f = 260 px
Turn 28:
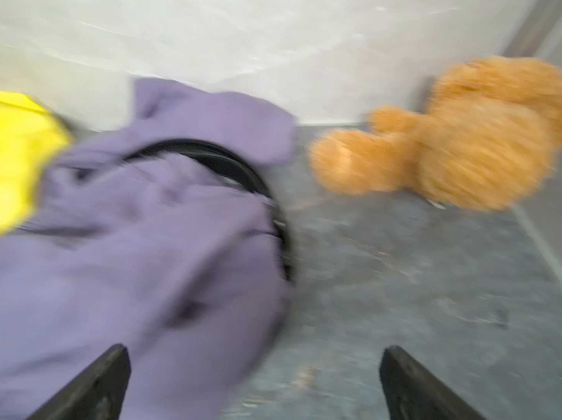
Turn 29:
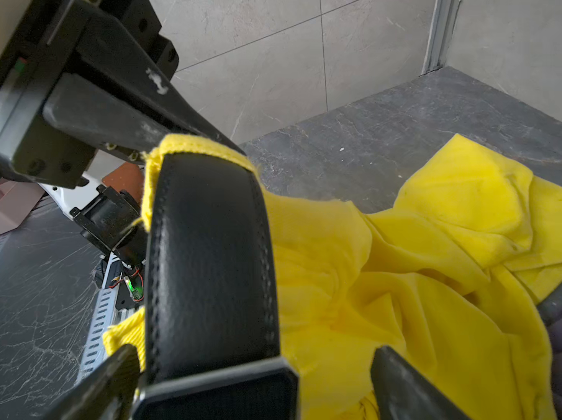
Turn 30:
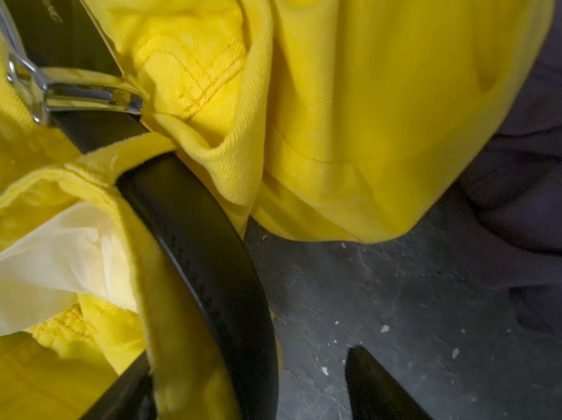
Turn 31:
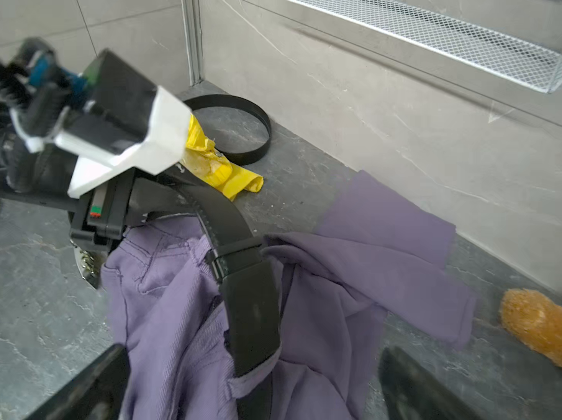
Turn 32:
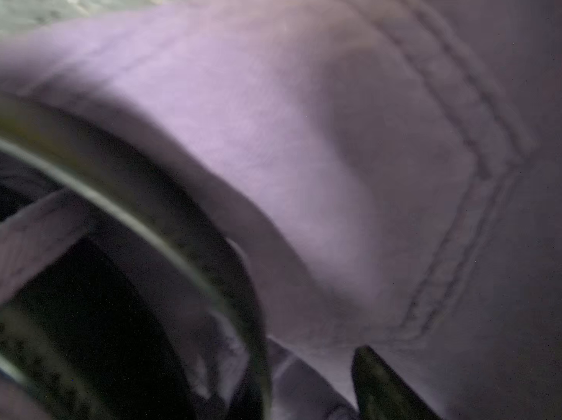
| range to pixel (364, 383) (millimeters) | 79 |
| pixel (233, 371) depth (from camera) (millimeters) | 97 |
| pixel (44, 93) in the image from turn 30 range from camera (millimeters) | 82 |
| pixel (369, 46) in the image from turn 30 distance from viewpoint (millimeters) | 112 |
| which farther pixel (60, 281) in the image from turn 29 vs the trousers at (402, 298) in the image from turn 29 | pixel (60, 281) in the image from turn 29 |
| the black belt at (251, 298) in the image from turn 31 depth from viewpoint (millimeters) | 152 |
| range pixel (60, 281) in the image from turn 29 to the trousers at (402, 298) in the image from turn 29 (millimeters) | 604 |
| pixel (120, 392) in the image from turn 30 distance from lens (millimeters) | 68 |
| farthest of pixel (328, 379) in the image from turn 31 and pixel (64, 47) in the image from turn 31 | pixel (64, 47) in the image from turn 31 |
